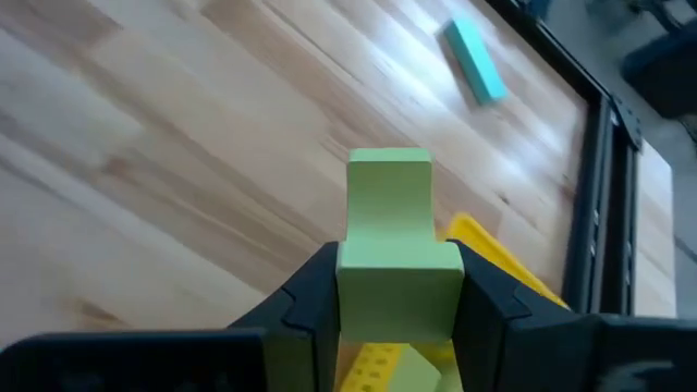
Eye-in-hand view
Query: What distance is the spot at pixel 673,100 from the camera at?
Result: 294.5 cm
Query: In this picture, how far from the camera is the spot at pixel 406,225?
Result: 11.1 cm
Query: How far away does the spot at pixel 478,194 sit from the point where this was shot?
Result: 31.5 cm
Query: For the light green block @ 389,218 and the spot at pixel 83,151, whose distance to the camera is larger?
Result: The spot at pixel 83,151
